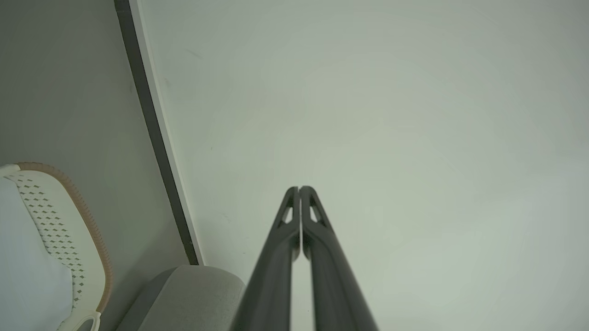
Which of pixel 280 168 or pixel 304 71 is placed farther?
pixel 280 168

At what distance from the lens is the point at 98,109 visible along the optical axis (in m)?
0.532

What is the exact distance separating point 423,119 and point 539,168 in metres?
0.449

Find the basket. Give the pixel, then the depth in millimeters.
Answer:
[69,230], 366 millimeters

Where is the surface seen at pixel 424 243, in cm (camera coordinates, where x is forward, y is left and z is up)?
(88.6, -51.6, -27.5)

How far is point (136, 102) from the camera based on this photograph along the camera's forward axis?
657 millimetres

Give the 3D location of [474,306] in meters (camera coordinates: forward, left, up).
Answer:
(1.058, -0.879, -0.649)

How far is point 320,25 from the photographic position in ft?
1.866

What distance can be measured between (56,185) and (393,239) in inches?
38.15

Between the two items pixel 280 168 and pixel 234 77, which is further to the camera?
pixel 280 168

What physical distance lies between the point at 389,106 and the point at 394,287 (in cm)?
81.6

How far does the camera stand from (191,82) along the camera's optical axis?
0.643 metres

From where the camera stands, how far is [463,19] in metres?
0.542

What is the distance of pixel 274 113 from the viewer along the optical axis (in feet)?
2.226

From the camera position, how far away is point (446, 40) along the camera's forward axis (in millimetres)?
566

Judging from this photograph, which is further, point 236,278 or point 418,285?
point 418,285

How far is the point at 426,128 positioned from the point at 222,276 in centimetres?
77.9

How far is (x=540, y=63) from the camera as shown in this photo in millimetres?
569
